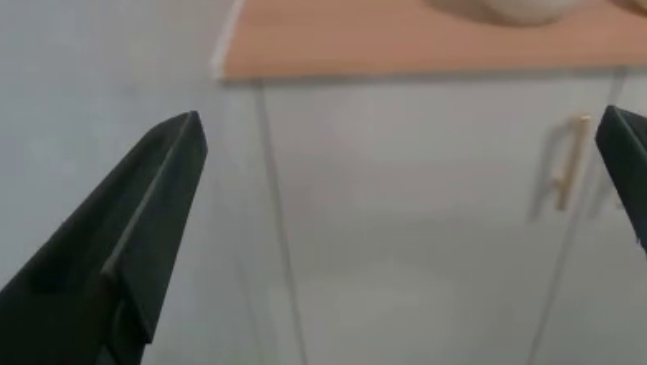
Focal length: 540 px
The estimated distance from the surface at <339, 200> to the surface at <641, 299> is 0.51 m.
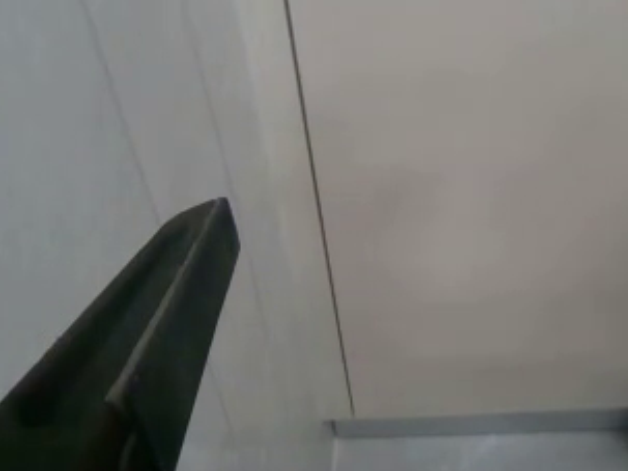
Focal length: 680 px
The estimated distance from the surface at <67, 164> to the surface at <421, 440> is 0.64 m.
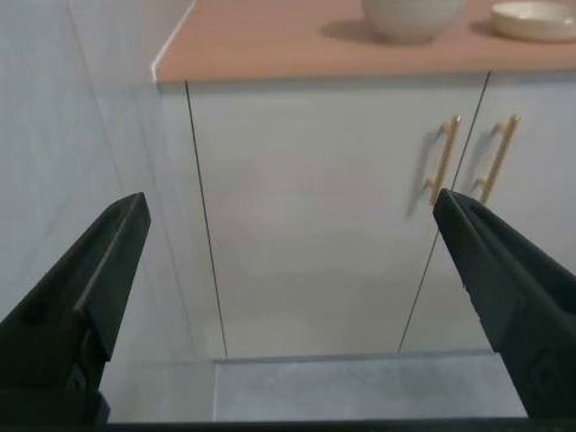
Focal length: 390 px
The estimated distance from the surface at <486, 191> to the surface at <421, 106> is 0.19 m.
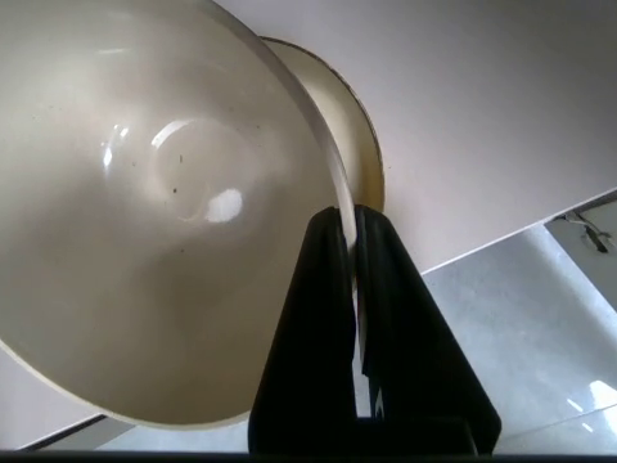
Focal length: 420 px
The estimated distance from the cream bowl at <127, 205> to the surface at <98, 311> is 0.05 m.
